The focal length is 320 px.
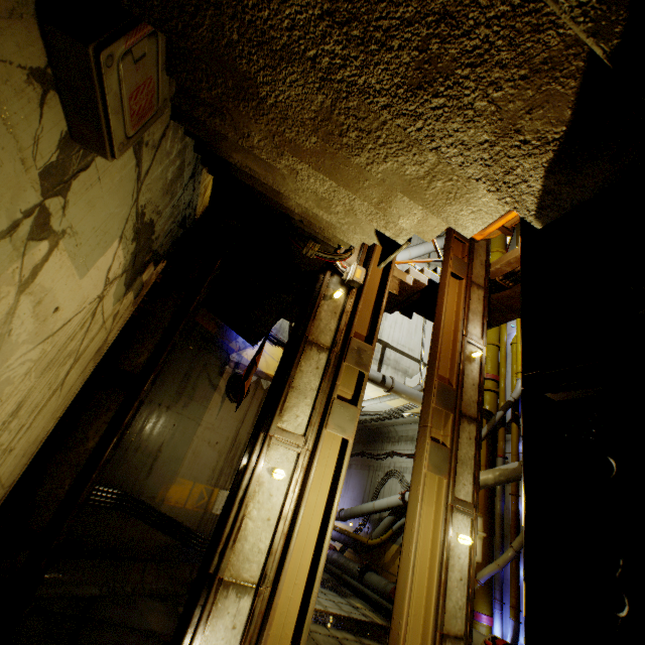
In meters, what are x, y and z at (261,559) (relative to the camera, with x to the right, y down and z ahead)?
(-0.69, 2.70, 3.67)

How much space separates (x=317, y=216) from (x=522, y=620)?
12658 millimetres

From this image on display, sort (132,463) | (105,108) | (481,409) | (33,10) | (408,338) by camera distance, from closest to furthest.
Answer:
(33,10)
(105,108)
(481,409)
(132,463)
(408,338)

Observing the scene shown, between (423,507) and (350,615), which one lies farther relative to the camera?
(350,615)

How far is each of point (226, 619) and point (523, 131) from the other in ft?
15.3

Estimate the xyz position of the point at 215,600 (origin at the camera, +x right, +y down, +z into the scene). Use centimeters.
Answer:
(-111, 287, 333)

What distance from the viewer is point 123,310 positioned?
11.7 ft

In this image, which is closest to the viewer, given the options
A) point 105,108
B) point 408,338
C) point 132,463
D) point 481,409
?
point 105,108

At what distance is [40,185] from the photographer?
1.54 meters

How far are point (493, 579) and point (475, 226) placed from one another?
1327 centimetres

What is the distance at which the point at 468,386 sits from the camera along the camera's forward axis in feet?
19.5

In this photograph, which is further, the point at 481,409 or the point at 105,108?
the point at 481,409

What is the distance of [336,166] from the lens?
1.86 m

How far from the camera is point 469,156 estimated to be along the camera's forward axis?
3.74 ft

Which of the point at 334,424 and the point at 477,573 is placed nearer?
the point at 334,424

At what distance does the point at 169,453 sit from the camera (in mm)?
7285

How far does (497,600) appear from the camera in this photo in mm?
9672

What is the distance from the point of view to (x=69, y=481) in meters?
3.21

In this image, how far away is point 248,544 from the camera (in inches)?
144

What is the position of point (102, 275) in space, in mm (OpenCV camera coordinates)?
(-1800, -383, 2637)

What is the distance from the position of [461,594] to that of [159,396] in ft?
21.3

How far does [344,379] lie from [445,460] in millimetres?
2057

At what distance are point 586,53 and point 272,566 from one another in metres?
4.64
